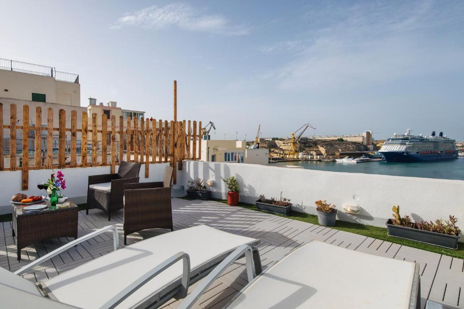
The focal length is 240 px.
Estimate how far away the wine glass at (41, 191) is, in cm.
369.3
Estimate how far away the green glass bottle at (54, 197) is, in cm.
338.9
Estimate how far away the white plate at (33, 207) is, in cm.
323.1
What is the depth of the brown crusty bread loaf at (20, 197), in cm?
372.1
